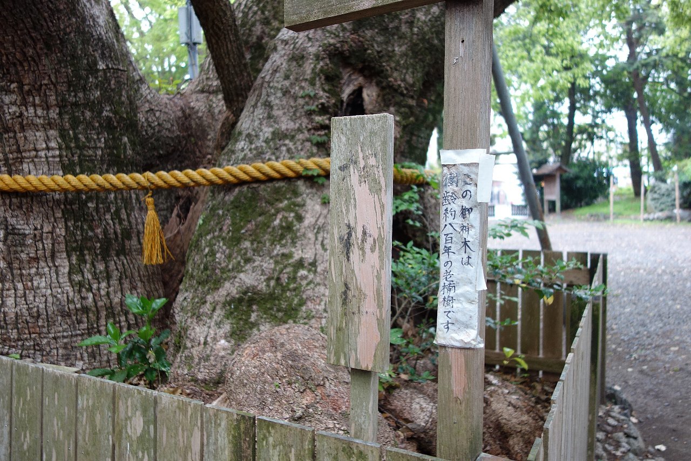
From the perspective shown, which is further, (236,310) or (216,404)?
(236,310)

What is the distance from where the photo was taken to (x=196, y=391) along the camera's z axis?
2.51m

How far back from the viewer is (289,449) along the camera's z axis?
142 centimetres

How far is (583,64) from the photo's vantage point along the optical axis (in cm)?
1811

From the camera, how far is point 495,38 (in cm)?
1552

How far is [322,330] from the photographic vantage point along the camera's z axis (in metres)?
2.54

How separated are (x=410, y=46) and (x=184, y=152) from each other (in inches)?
75.4

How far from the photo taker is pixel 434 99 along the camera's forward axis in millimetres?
3766

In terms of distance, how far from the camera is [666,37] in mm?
17297

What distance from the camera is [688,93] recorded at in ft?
68.4

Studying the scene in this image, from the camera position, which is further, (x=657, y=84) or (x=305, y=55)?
(x=657, y=84)

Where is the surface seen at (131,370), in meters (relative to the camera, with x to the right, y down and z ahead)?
(-1.01, 0.66, 2.55)

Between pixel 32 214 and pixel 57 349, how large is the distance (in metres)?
0.76

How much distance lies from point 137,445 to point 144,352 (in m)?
1.07

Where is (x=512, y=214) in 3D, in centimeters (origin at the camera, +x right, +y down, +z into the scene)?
(696, -67, 2242)

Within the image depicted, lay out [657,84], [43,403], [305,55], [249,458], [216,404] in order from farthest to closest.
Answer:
[657,84], [305,55], [216,404], [43,403], [249,458]

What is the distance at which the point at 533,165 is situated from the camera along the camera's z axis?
23469 mm

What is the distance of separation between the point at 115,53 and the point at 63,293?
60.1 inches

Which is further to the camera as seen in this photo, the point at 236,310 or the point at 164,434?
the point at 236,310

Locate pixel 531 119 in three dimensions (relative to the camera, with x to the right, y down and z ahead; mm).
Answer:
(8111, -4850, 23484)

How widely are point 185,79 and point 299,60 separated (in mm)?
3694

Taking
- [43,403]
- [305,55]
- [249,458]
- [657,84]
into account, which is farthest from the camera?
[657,84]

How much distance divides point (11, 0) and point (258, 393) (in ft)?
8.03
